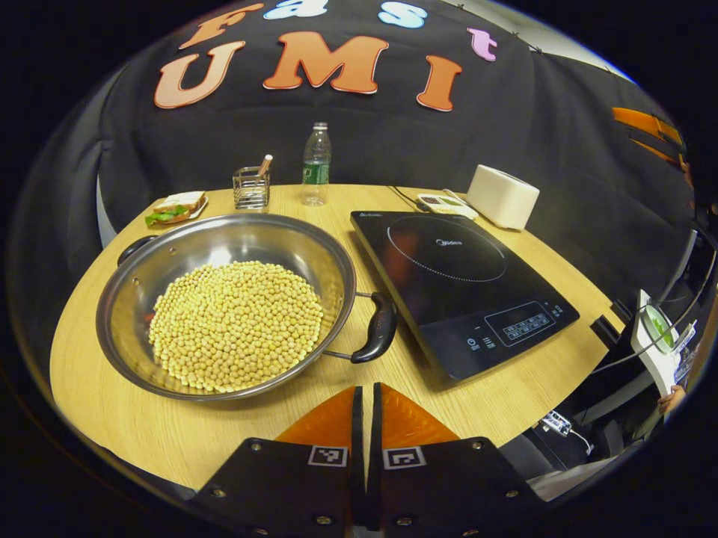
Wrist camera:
Q1. Does the gap between the lens and the white toaster exceed 800 mm? Reply YES or NO. Answer 'missing' if you can't see it.
A1. NO.

Q2. sandwich plate visible? Reply YES or NO.
A2. YES.

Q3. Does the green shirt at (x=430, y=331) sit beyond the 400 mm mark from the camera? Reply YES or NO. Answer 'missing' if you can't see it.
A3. missing

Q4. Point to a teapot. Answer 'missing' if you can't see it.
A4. missing

Q5. At which pixel can you see the induction cooktop, and how far away, in millimetres? Answer 'missing' if you can't see it.
A5. (x=459, y=287), 263 mm

Q6. Give a pixel on a pot, and its distance along the optical axis in millimetres. Answer 'missing' if you can't see it.
A6. (x=226, y=302), 243 mm

